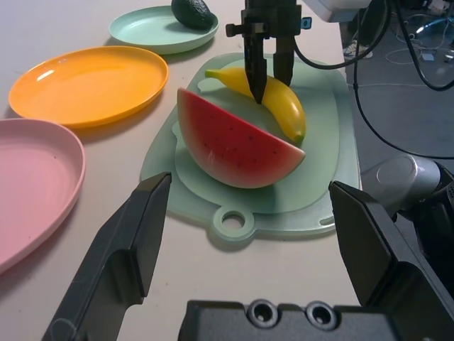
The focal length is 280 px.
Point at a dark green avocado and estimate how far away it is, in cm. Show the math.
Position in the image: (193, 13)
Edges: (174, 14), (211, 14)
Size in pixels = 211 - 174 = 37 px
True size ≈ 7.0 cm
Distance = focal length * true size / size in pixels = 280 * 7.0 / 37 = 53.0 cm
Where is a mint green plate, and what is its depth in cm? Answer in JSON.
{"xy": [152, 28], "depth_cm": 52.6}
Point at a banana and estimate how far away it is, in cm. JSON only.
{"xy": [281, 101], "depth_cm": 30.6}
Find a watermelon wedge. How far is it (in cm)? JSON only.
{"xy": [243, 156], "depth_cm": 22.0}
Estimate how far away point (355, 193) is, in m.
0.106
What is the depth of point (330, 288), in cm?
19.7
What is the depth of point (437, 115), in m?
1.664
